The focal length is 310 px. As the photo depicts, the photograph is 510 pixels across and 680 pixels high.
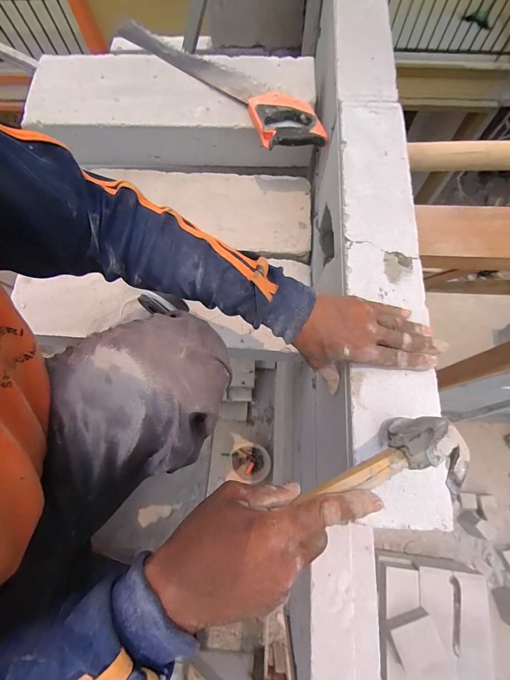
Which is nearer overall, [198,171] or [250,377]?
[198,171]

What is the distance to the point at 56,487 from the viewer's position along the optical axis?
1.134 feet

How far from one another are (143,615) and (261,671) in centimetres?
272.6

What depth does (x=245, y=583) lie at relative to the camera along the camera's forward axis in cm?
20.4

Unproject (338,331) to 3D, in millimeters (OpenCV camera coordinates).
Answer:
(89, -10, 327)

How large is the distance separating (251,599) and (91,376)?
0.227m

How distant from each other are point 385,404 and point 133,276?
0.308 meters

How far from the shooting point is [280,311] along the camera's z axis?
0.323m

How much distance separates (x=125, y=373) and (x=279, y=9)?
1344 mm

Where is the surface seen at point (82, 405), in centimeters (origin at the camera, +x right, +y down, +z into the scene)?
(-17.0, 6.5, 30.3)

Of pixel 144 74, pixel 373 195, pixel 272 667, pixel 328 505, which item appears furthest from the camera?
pixel 272 667

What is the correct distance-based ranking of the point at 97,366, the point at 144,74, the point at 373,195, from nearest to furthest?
the point at 97,366
the point at 373,195
the point at 144,74

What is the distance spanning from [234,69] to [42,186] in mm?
630

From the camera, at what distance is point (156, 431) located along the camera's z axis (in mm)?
300

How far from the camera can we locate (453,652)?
1.901m

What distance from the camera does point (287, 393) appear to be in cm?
161.0

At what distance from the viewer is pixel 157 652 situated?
0.628ft

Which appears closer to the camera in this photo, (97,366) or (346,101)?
(97,366)

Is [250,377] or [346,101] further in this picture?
[250,377]

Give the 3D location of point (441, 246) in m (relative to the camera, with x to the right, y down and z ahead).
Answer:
(0.320, -0.161, 0.527)

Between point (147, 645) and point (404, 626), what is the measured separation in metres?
2.578

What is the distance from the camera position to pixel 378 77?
52.5 cm

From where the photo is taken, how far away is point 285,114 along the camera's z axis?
60.5 centimetres
